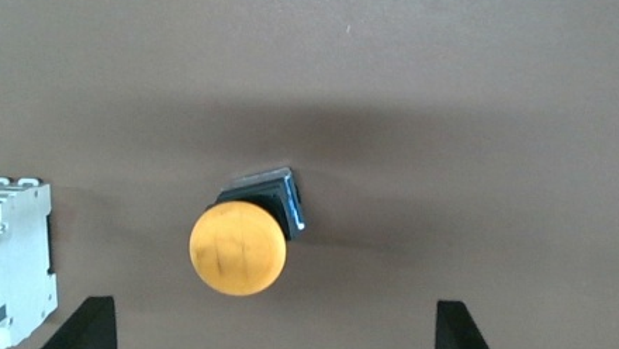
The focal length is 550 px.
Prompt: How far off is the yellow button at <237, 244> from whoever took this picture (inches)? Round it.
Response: 9 in.

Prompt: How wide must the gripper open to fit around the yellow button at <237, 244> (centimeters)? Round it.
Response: 4 cm.

